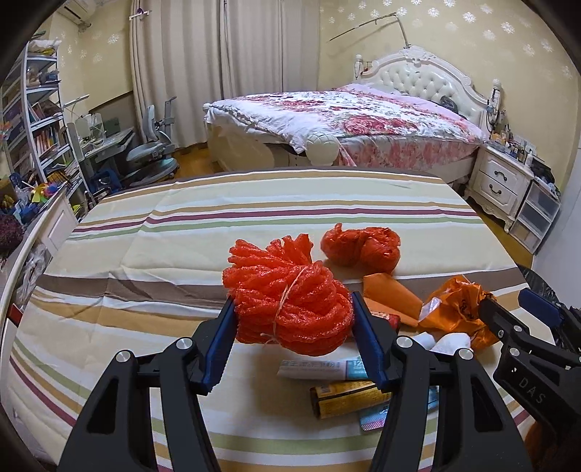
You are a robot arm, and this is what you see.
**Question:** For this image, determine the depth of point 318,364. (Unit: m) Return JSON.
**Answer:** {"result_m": 0.13}

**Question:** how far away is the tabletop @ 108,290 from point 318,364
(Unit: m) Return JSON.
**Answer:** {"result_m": 0.24}

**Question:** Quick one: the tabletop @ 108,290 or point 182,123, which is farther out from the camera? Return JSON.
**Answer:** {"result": "point 182,123"}

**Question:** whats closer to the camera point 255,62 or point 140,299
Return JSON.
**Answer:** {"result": "point 140,299"}

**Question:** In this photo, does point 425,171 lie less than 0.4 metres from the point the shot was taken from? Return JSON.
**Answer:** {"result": false}

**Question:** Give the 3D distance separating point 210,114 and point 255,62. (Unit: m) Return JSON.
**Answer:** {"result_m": 1.28}

